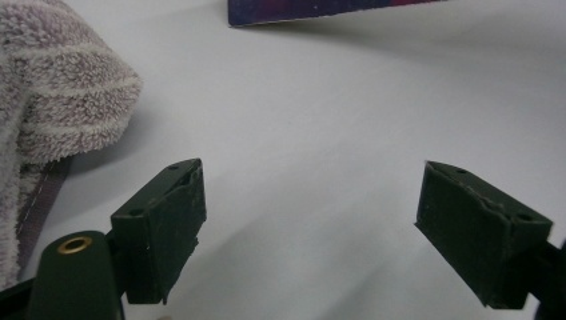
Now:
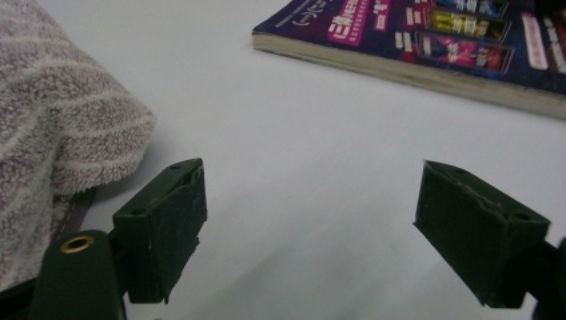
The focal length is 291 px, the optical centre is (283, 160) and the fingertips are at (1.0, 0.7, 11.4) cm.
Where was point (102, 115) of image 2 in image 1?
[79, 71]
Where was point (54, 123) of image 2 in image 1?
[19, 76]
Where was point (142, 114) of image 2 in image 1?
[127, 75]
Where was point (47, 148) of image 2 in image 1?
[11, 106]
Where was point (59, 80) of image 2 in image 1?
[25, 23]
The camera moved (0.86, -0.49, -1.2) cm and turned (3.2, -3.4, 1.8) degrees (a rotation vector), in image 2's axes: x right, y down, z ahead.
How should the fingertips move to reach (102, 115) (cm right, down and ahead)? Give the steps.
Match in image 1: (79, 71)
Lens distortion: small
Corrected for the turn = (79, 71) rotated by (-3.2, 3.4, -1.8) degrees = (104, 97)
Shift in y = 97 - 115 = -18 px
Pixels from centre = 97 - 160 = -63 px
Depth = (focal length · move down - pixels from centre · move ahead) / shift = (291 · (-0.49) - (-63) · (-1.2)) / (-18) = (-142.59 - 75.6) / (-18) = -218.19 / (-18) = 12.1 cm
Right of the camera = (x - centre x) · depth / focal length = (102 - 283) · 12.1 / 291 = -7.5 cm
Down from the camera = (y - centre y) · depth / focal length = (115 - 160) · 12.1 / 291 = -1.9 cm
Offset = (right, down, depth) - fingertips = (-7.5, -1.9, 12.1) - (1.0, 0.7, 11.4) = (-8.5, -2.6, 0.7) cm
If I closed now, would that point be between the fingertips? no
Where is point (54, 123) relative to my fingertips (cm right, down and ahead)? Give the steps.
Match in image 1: (19, 76)
Lens distortion: small
Corrected for the turn = (19, 76) rotated by (-3.2, 3.4, -1.8) degrees = (50, 105)
Shift in y = 105 - 123 = -18 px
Pixels from centre = 105 - 160 = -55 px
Depth = (focal length · move down - pixels from centre · move ahead) / shift = (291 · (-0.49) - (-55) · (-1.2)) / (-18) = (-142.59 - 66) / (-18) = -208.59 / (-18) = 11.6 cm
Right of the camera ≈ -9.3 cm
Down from the camera ≈ -1.5 cm
Offset = (right, down, depth) - fingertips = (-9.3, -1.5, 11.6) - (1.0, 0.7, 11.4) = (-10.3, -2.2, 0.2) cm
If I closed now, would that point be between the fingertips? no
